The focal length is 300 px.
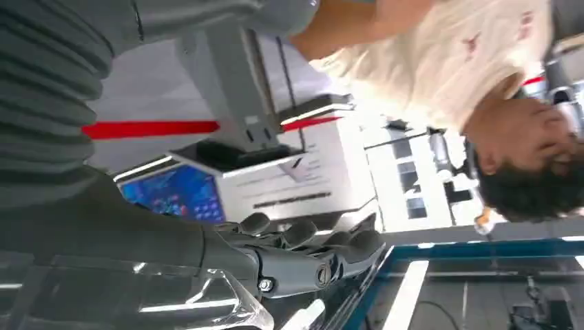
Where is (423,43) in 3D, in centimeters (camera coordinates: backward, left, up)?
(-60.8, -26.8, 25.4)

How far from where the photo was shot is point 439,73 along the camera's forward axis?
2.067ft

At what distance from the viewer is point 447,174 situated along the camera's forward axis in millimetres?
1739

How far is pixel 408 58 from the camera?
0.61m

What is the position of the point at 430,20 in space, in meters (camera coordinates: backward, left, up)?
(-0.596, -0.279, 0.297)

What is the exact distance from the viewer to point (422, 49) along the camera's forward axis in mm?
611

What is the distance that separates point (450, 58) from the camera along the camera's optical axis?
62.3 centimetres

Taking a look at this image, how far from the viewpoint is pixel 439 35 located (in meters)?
0.61

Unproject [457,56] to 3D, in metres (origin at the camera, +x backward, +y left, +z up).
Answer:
(-0.626, -0.349, 0.234)

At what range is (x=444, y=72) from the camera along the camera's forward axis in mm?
632

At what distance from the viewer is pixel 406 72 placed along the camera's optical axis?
61.9 centimetres

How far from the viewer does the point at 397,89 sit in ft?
2.07
